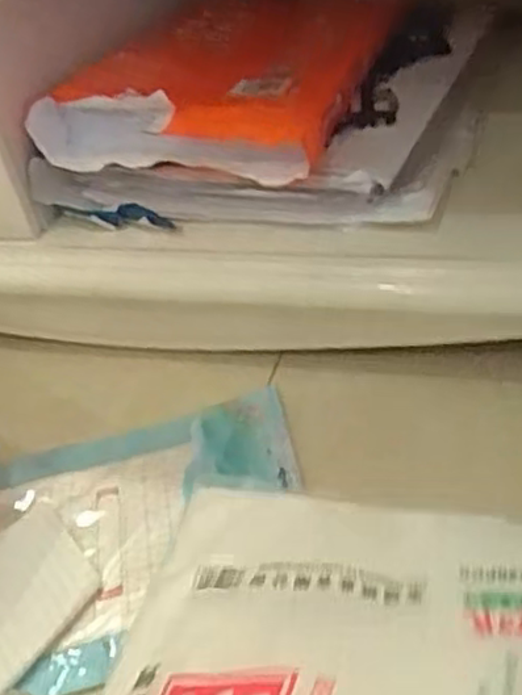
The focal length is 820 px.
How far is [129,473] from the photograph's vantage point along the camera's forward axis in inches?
24.66

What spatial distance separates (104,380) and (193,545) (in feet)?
0.786

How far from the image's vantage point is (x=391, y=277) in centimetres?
59.1

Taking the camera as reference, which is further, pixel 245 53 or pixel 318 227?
pixel 245 53

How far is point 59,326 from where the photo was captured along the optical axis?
751 millimetres

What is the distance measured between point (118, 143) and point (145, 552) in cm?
30.4

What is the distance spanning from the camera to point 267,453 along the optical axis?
0.613 meters

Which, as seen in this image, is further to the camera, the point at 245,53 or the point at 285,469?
the point at 245,53

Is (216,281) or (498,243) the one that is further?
(216,281)

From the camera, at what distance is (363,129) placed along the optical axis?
651mm

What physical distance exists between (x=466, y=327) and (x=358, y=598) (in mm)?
225

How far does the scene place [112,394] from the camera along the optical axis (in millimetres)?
722

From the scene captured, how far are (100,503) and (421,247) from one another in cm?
29.6

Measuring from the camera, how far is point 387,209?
60.9cm

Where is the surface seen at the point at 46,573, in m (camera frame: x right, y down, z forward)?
(-0.139, 0.149, 0.566)

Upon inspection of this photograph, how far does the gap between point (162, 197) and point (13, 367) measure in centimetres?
21.5

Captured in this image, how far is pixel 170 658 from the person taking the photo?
472 millimetres

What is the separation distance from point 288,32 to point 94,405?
15.41 inches

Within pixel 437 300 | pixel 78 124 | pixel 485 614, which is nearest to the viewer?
pixel 485 614

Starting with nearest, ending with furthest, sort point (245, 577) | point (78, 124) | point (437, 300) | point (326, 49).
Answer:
point (245, 577) → point (437, 300) → point (78, 124) → point (326, 49)

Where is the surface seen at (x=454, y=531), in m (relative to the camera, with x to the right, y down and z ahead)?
(0.122, 0.117, 0.513)

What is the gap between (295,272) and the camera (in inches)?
24.18

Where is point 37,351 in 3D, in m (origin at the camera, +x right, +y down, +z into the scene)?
(-0.199, 0.003, 0.770)
